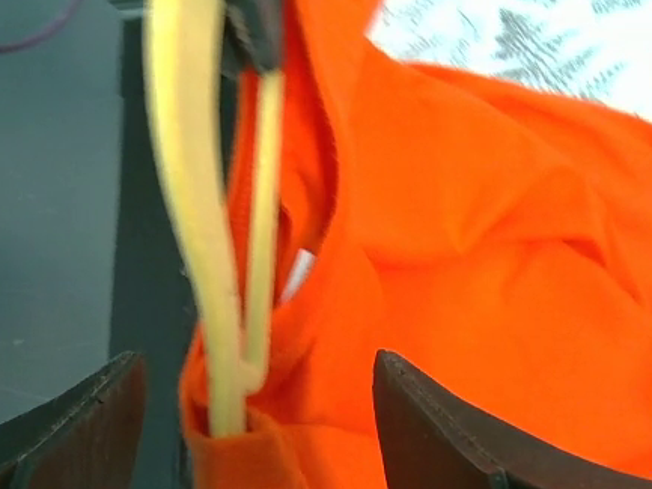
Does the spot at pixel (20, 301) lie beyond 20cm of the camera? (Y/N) Y
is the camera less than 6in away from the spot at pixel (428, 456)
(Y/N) Y
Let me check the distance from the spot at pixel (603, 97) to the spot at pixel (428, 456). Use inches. 14.4in
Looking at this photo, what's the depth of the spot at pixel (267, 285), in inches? 6.0in
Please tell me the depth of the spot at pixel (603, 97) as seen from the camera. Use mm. 403mm
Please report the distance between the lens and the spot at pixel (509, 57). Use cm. 41.6cm
